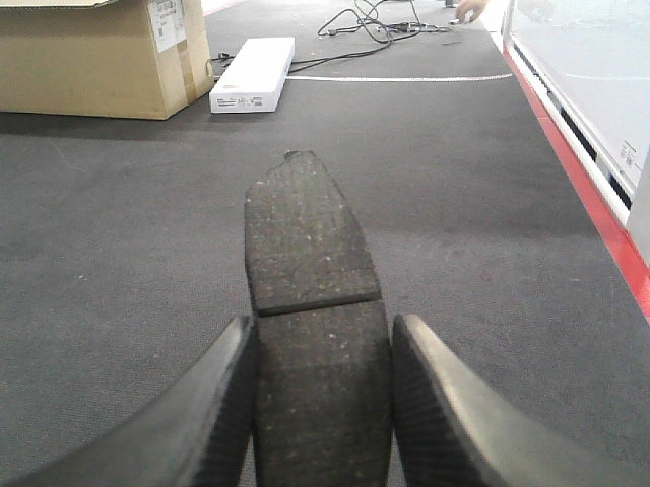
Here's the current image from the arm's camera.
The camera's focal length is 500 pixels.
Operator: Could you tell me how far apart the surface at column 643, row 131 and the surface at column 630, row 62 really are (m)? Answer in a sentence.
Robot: Going straight from the surface at column 643, row 131 to the surface at column 630, row 62 covers 0.124 m.
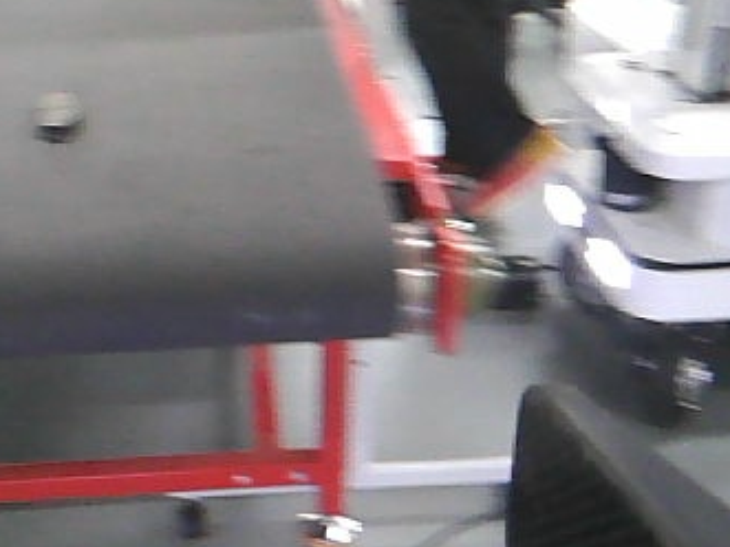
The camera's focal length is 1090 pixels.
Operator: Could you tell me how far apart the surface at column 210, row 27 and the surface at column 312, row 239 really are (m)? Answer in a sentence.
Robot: Going straight from the surface at column 210, row 27 to the surface at column 312, row 239 covers 0.625 m.
